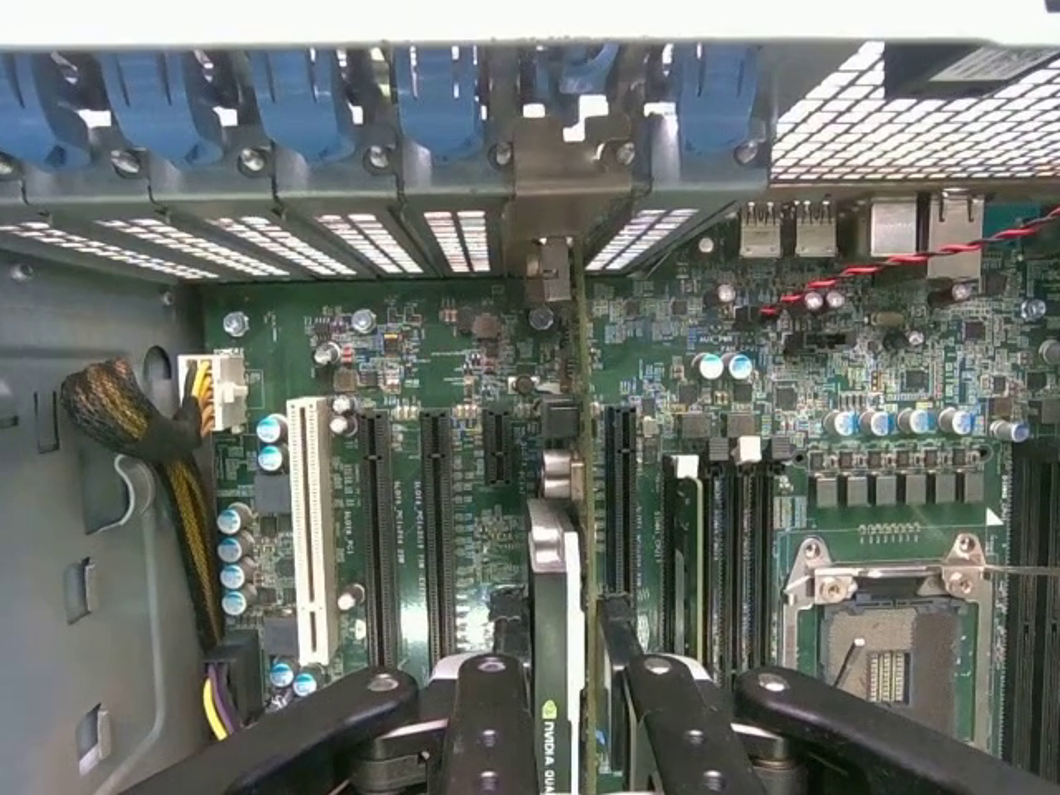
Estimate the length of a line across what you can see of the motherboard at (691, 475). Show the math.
Physical size ≈ 27.7 cm
Endpoints: (215, 446), (1013, 496)
Apparent size = sqrt((1013 - 215)^2 + (496 - 446)^2) = 800 px
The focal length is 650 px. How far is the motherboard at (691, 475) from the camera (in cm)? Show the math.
Depth = focal length * physical size / apparent size = 650 * 27.7 / 800 = 22.5 cm
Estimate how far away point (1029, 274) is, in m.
0.22
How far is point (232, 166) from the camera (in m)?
0.10
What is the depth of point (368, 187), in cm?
10.7
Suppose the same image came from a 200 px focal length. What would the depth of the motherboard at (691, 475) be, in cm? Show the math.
Depth = focal length * physical size / apparent size = 200 * 27.7 / 800 = 6.9 cm
